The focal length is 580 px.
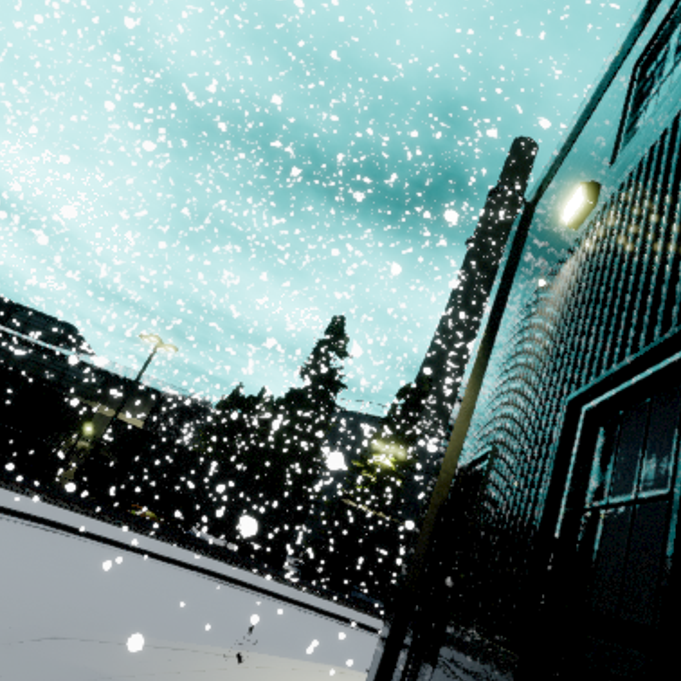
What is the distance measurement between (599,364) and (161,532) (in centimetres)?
2946

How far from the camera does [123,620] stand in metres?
11.2

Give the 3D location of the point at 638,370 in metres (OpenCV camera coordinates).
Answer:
(1.62, 0.16, 2.95)

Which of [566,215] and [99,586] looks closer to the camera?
[566,215]

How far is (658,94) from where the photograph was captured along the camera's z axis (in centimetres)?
471

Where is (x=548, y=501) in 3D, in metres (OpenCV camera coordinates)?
(1.31, 0.99, 3.54)

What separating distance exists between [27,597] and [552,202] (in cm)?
1013

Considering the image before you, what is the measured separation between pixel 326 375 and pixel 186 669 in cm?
4162

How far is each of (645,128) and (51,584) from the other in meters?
12.4

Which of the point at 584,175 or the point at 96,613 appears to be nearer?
the point at 584,175

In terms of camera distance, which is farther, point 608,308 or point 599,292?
point 599,292

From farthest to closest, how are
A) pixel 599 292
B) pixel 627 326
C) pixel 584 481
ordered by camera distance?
pixel 599 292
pixel 584 481
pixel 627 326

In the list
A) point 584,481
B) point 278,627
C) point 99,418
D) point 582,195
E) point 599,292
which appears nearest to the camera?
point 584,481

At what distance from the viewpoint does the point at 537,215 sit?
27.5 feet

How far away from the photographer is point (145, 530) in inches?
1167

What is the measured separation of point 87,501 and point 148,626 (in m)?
21.0

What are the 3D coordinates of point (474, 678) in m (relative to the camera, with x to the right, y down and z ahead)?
(0.91, 2.18, 3.92)

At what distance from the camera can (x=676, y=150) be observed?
11.1 feet

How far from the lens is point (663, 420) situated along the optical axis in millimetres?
2756

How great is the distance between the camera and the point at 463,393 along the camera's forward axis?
7.94 meters

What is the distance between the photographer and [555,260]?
593 cm

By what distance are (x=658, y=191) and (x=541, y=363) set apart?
1962 millimetres

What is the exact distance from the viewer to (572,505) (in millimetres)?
3487
